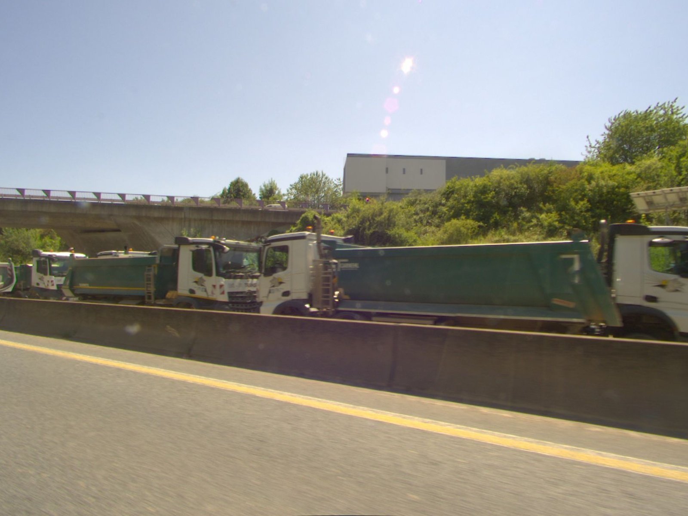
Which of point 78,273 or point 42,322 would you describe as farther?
point 78,273

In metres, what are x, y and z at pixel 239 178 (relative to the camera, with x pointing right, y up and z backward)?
(-15.75, 11.45, -63.81)

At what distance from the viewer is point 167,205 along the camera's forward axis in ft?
143

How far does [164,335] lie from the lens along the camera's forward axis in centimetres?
819

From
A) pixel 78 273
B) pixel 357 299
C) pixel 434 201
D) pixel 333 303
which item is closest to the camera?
pixel 357 299

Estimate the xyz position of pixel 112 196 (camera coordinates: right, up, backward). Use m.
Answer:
(-23.67, 6.06, -43.32)

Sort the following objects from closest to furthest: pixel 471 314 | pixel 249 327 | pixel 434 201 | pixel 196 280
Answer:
pixel 249 327, pixel 471 314, pixel 196 280, pixel 434 201

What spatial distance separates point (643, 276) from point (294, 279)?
830 cm

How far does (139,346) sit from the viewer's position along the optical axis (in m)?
8.36

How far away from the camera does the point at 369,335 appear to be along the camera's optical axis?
5885mm

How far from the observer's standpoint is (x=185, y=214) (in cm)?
4371

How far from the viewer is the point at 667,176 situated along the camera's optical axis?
1205 inches

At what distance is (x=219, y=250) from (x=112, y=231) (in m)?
39.6

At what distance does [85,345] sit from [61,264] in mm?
17271

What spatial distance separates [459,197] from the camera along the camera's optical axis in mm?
38621

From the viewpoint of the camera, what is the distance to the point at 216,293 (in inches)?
499

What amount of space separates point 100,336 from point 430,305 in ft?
23.8

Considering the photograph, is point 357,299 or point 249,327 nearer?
point 249,327

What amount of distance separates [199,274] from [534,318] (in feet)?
30.9

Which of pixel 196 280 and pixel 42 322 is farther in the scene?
pixel 196 280

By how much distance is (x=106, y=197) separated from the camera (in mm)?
43203

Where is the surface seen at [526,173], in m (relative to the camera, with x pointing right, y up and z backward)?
(15.86, 7.04, -36.93)

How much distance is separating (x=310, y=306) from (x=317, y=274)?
1095 mm
